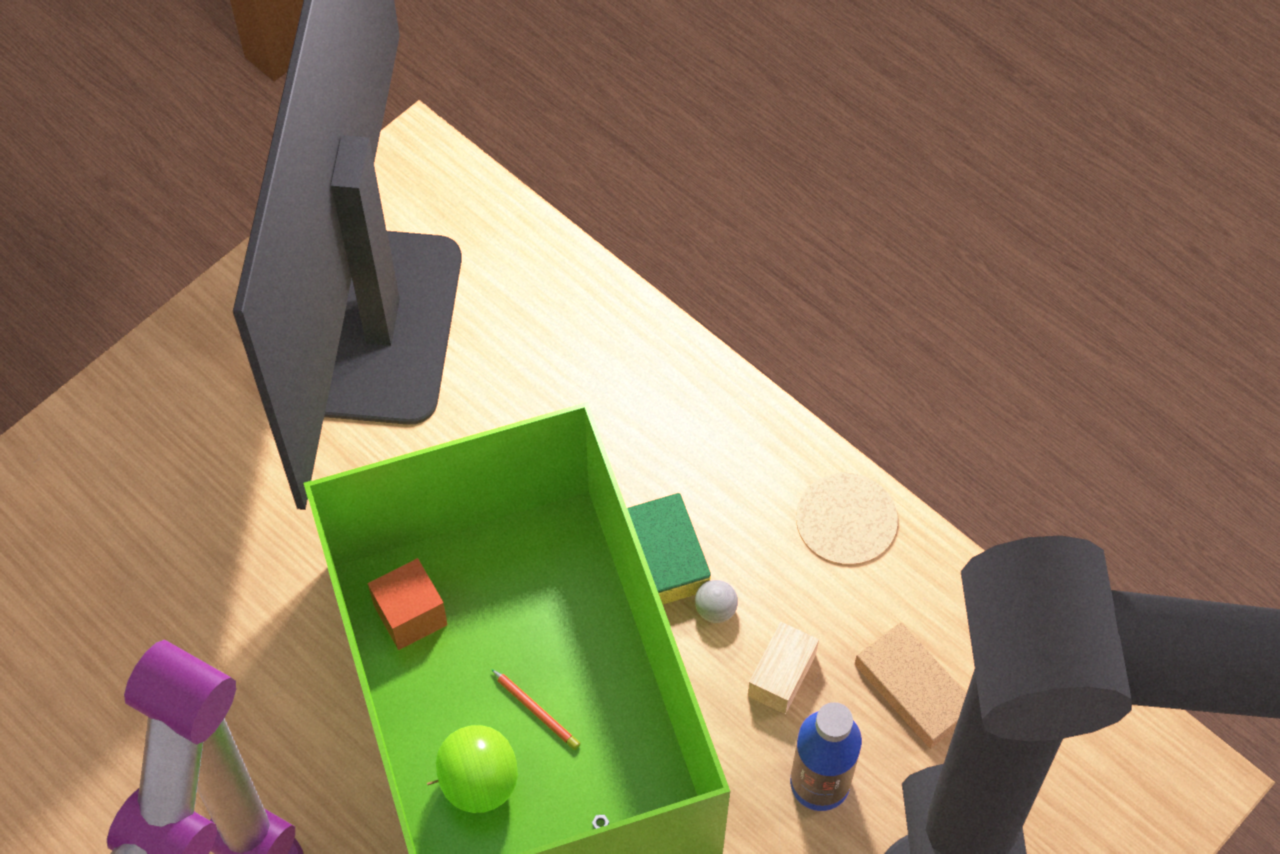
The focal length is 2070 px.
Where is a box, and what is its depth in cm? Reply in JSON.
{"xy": [913, 683], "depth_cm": 186.8}
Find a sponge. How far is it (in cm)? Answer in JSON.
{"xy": [670, 547], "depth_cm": 192.0}
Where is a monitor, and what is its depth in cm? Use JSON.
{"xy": [337, 244], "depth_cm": 187.8}
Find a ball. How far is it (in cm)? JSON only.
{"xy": [716, 601], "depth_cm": 189.1}
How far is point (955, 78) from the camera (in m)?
3.112
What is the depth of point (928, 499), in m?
2.771
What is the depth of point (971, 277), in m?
2.941
